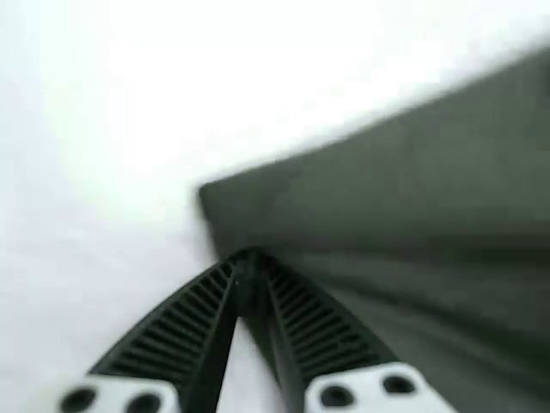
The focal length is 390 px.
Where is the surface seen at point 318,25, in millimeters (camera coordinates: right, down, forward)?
(15, -61, 132)

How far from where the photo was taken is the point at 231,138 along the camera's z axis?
134 mm

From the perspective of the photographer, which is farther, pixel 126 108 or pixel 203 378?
pixel 126 108

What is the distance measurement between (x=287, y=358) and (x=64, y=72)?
0.118m

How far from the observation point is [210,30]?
0.433 ft

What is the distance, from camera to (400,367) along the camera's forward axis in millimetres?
78

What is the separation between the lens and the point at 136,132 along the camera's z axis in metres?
0.133

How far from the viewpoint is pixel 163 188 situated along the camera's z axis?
0.440 ft

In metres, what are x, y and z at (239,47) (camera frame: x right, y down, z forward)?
(-0.012, -0.054, 0.132)

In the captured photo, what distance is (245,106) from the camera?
13.3 cm

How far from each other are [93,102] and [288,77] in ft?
0.220

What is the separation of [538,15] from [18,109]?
18.1 cm

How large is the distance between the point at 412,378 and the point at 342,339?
18 mm

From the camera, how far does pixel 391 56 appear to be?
5.21 inches

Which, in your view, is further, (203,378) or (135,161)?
(135,161)

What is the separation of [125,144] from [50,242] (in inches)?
1.67

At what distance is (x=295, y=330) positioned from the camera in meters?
0.092

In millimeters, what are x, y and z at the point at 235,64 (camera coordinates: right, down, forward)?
(-14, -48, 132)

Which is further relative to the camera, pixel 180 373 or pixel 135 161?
pixel 135 161

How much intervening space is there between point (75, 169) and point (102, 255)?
0.101 ft

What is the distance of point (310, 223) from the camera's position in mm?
129
